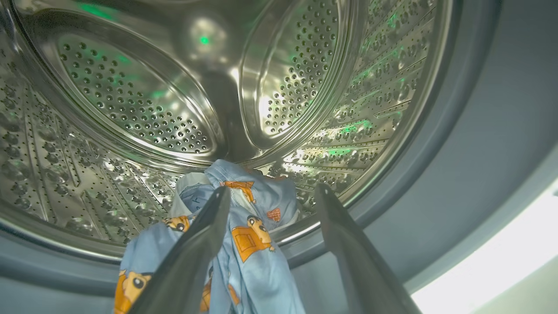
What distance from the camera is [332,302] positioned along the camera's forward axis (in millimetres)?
150

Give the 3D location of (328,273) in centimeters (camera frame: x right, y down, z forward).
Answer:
(3.8, 9.3, 16.3)

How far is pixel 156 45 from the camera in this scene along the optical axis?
311mm

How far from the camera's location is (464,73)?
0.361ft

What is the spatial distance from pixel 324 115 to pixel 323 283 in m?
0.300

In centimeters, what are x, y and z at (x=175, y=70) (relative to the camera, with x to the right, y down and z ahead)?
(-16.8, -13.2, 34.2)

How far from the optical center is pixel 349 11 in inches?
12.93

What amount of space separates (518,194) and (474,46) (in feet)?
0.243

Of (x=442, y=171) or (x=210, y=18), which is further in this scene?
(x=210, y=18)

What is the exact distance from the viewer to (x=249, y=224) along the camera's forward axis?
189 mm

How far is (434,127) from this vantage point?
0.132m

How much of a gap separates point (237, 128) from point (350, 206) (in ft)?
0.945

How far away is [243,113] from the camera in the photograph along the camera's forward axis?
1.323 feet

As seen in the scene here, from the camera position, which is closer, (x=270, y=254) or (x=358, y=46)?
(x=270, y=254)

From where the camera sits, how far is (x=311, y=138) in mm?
406

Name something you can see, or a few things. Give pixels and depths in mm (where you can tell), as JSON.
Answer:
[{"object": "clothes", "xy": [253, 244], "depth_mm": 175}, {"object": "steel drum", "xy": [130, 87]}]

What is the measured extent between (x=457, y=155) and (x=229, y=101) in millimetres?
343

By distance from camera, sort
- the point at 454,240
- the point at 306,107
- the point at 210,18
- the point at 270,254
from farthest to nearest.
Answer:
the point at 306,107 > the point at 210,18 > the point at 270,254 > the point at 454,240
